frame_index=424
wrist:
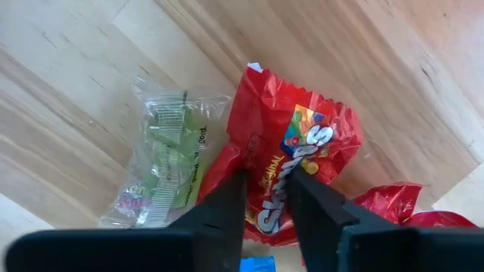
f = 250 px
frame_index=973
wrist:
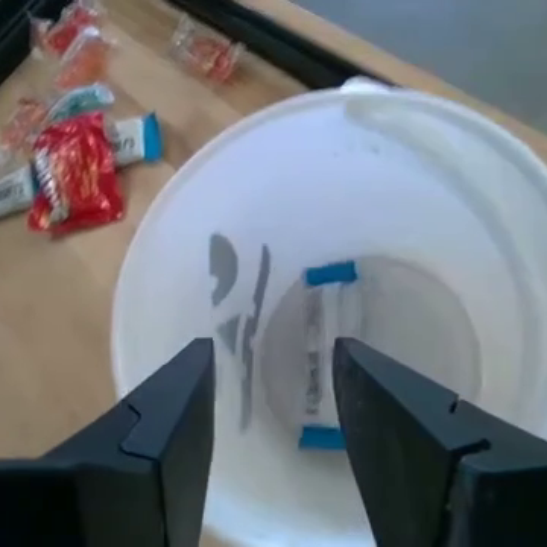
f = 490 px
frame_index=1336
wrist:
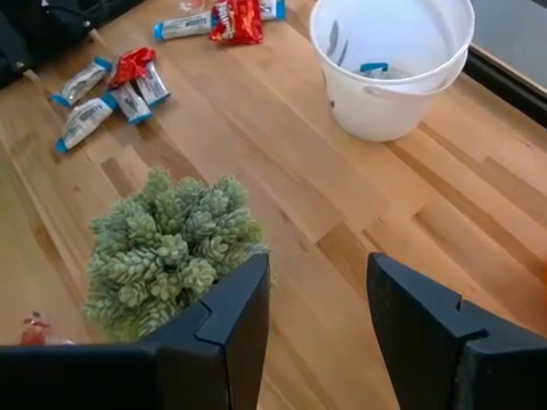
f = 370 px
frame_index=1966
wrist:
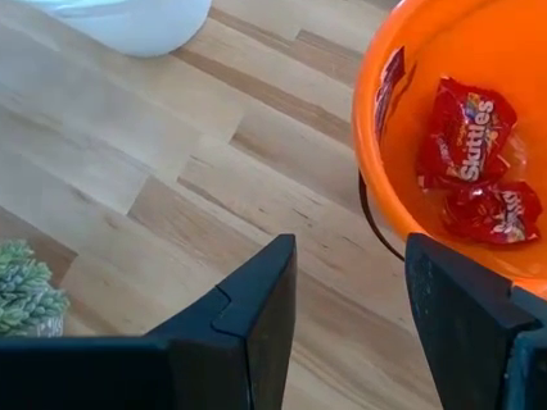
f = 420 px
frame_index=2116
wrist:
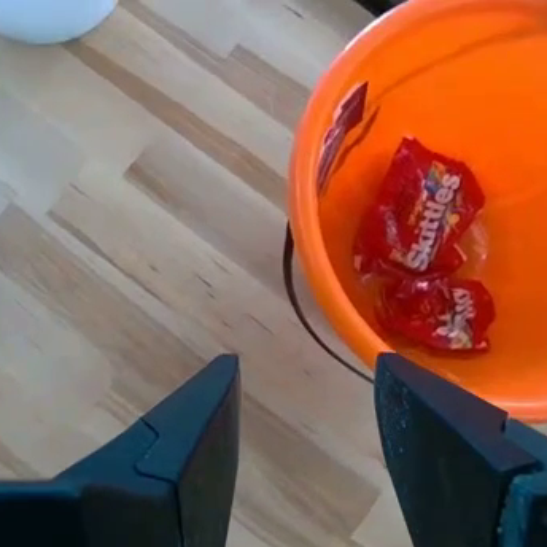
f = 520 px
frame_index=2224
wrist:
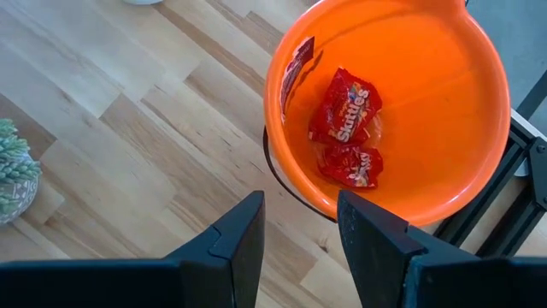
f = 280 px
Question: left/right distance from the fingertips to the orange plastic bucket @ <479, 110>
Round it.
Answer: Right: 0.14 m.

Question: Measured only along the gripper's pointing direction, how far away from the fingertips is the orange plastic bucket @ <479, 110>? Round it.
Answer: 0.11 m.

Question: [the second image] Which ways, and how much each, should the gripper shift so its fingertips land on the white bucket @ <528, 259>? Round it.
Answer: Right: 0.08 m / up: 0.00 m / forward: 0.06 m.

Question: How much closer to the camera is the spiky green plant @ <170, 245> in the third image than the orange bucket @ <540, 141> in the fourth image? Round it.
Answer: 0.05 m.

